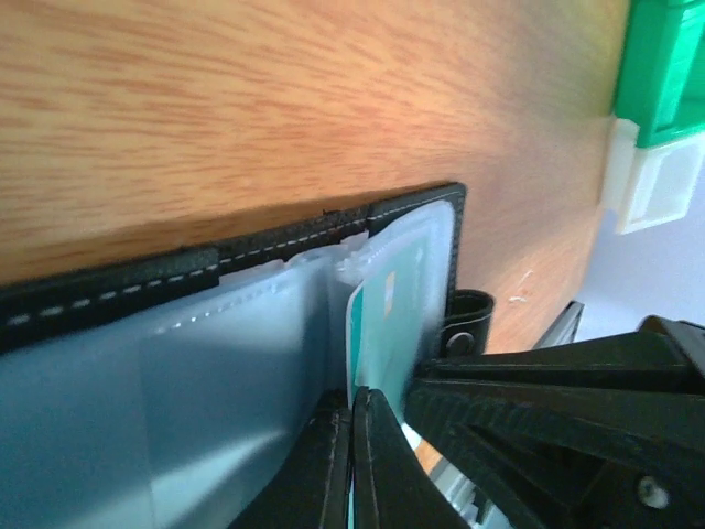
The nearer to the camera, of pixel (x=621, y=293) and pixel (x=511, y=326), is pixel (x=511, y=326).
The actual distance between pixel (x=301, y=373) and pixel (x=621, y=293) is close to 645 millimeters.
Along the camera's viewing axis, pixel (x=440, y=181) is 131 millimeters out.
